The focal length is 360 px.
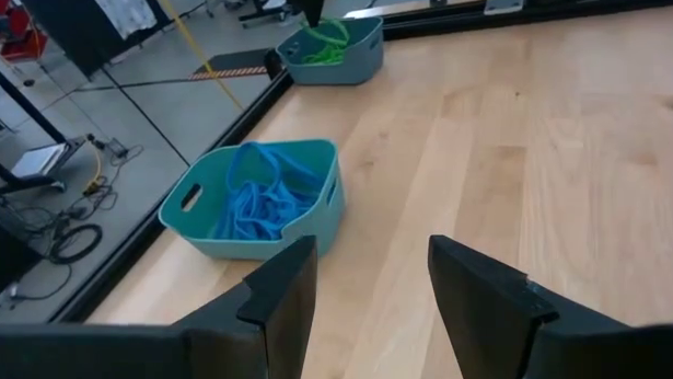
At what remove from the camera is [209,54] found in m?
4.01

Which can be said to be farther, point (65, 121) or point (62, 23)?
point (62, 23)

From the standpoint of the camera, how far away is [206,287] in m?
0.31

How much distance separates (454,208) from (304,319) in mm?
238

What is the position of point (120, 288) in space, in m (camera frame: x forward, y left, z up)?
(0.341, 0.208, -0.096)

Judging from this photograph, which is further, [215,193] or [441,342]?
[215,193]

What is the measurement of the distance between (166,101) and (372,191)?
11.444 feet

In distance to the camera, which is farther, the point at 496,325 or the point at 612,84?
the point at 612,84

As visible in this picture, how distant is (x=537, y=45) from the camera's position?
452 mm

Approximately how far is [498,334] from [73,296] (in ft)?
1.26

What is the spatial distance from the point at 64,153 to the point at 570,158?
3.25 meters

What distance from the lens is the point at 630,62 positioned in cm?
37.1

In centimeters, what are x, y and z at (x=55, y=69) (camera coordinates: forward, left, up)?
(441.2, 348.1, 148.2)

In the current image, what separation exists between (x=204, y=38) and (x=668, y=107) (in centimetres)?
503.0

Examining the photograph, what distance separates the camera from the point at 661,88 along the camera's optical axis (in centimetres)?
33.1

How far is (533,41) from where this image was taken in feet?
1.52

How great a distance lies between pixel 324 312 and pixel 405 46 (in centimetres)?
45.7

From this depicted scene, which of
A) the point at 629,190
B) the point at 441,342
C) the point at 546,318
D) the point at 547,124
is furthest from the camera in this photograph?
the point at 547,124

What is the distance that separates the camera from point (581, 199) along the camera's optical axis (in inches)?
10.55

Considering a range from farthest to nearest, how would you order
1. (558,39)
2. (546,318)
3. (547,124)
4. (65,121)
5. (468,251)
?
(65,121) → (558,39) → (547,124) → (468,251) → (546,318)

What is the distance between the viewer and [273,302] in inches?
2.57

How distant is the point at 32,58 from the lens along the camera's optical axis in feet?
13.83

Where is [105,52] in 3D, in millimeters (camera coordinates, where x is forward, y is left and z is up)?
(4710, 3052, 1815)
